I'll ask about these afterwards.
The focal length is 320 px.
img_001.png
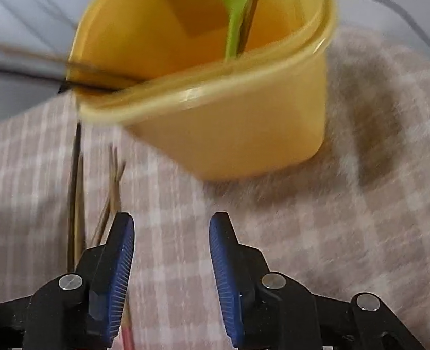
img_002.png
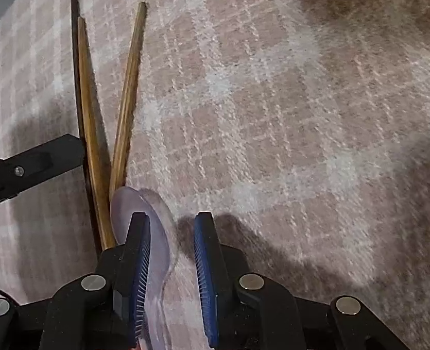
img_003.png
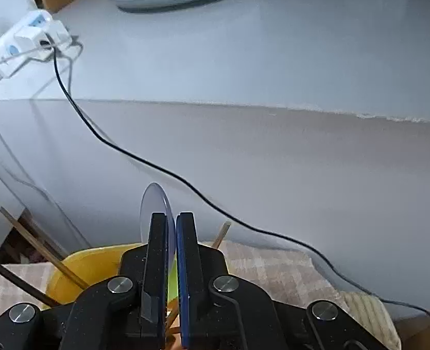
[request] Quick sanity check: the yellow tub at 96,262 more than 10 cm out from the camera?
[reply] Yes
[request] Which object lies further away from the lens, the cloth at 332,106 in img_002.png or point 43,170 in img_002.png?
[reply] Point 43,170 in img_002.png
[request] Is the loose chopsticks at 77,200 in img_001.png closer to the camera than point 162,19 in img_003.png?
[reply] Yes
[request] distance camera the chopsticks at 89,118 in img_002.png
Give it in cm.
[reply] Approximately 16.6 cm
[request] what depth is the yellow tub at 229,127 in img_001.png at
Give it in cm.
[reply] Approximately 16.2 cm
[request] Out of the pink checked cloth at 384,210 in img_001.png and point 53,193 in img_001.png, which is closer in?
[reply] The pink checked cloth at 384,210 in img_001.png
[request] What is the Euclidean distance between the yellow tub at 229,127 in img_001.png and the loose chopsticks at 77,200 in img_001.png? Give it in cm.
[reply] Approximately 19.5 cm
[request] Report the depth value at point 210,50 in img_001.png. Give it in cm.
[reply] Approximately 23.5 cm
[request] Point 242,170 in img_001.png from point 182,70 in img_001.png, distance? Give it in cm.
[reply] Approximately 9.3 cm
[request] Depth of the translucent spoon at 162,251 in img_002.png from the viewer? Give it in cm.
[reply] Approximately 14.5 cm
